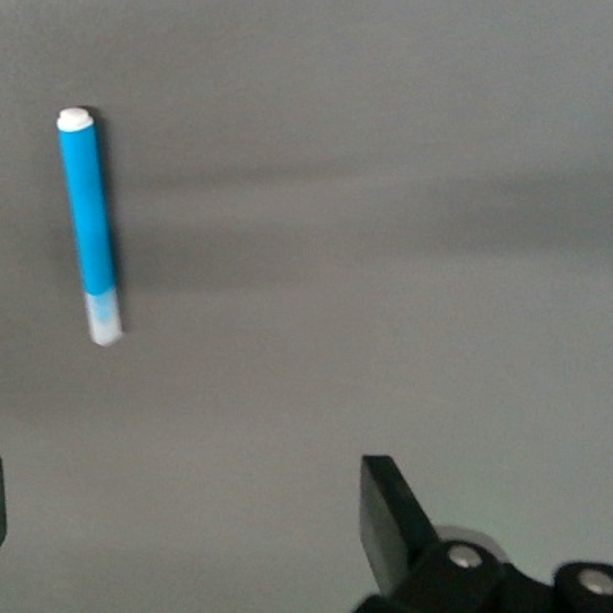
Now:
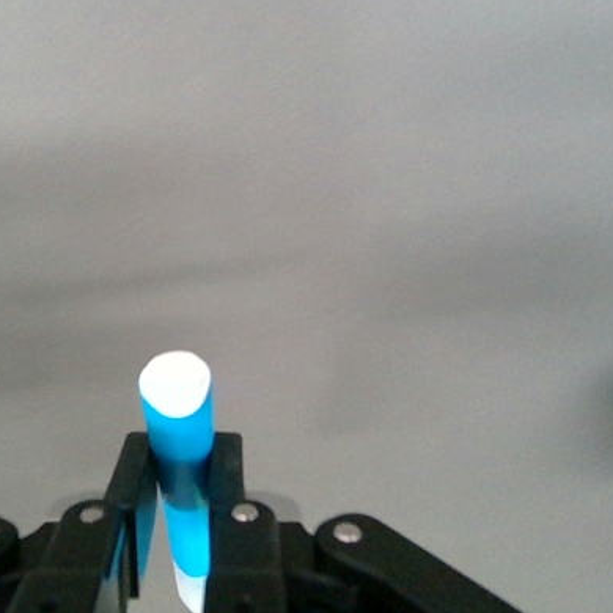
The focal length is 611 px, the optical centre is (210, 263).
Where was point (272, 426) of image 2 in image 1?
[429, 261]
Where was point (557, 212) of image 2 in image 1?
out of view
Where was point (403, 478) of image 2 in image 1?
[577, 335]
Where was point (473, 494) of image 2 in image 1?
out of view
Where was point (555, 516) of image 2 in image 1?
out of view
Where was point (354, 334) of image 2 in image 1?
[557, 151]
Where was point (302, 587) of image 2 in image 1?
on the gripper
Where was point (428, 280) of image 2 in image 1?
out of view
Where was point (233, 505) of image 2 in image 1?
on the gripper
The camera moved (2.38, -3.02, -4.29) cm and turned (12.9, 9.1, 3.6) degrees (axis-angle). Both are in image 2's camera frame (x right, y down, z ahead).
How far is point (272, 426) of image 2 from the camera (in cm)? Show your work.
In image 1: (429, 261)
Lens distortion: small
With the camera's turn undone = (429, 261) rotated by (-12.9, -9.1, -3.6) degrees = (332, 387)
Disparity in x = 332 − 272 = 60 px
Pixels from centre = 332 − 210 = 122 px
Depth = (focal length × move right − pixels from centre × move ahead) ÷ disparity = (611 × 2.38 − 122 × (-4.29)) ÷ 60 = (1454.18 − (-523.38)) ÷ 60 = 1977.56 ÷ 60 = 33.0 cm
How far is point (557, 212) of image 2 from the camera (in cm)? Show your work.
In image 1: out of view, so can't triangulate
Depth ≈ 28.1 cm
